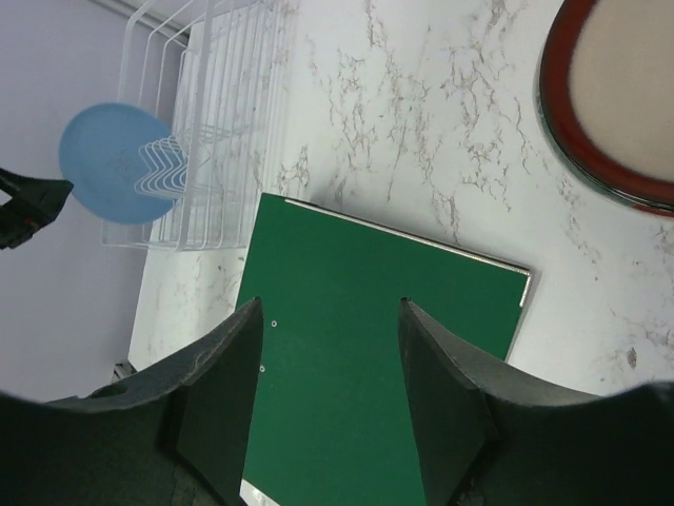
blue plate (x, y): (116, 163)
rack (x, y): (237, 95)
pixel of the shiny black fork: not in this picture
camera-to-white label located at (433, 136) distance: not in this picture
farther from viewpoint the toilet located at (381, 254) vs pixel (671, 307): no toilet in view
